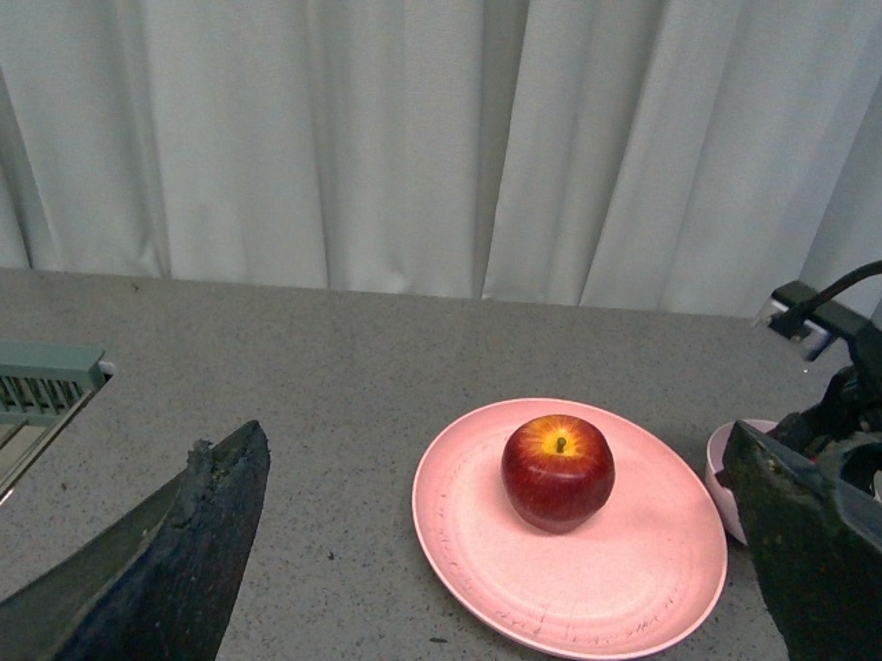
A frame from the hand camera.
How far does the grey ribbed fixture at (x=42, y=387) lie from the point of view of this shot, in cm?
around 56.2 cm
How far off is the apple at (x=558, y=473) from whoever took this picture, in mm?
around 370 mm
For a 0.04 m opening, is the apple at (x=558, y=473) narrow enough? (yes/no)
no
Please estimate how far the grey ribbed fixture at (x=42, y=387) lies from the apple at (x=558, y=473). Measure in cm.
around 52.8 cm
